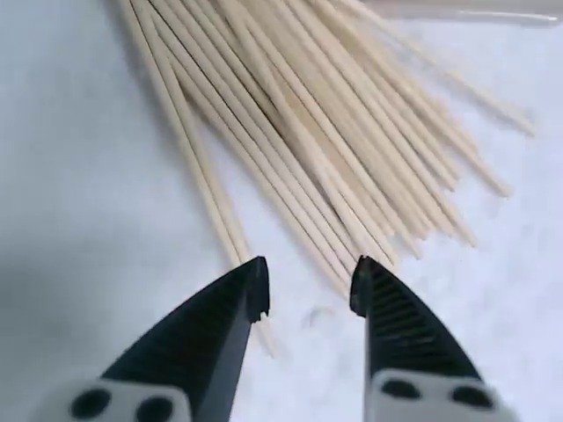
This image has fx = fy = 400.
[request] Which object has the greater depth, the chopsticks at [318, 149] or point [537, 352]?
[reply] point [537, 352]
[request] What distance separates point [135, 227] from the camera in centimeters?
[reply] 18.9 centimetres
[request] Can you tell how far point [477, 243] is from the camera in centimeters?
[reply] 21.8 centimetres
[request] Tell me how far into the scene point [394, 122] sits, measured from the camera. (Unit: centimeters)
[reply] 20.0 centimetres
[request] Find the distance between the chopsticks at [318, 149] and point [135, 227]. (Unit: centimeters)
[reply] 9.5 centimetres
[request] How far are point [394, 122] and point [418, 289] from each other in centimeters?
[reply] 9.1 centimetres
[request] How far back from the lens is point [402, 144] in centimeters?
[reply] 20.1 centimetres
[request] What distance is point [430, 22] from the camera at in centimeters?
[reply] 20.0 centimetres
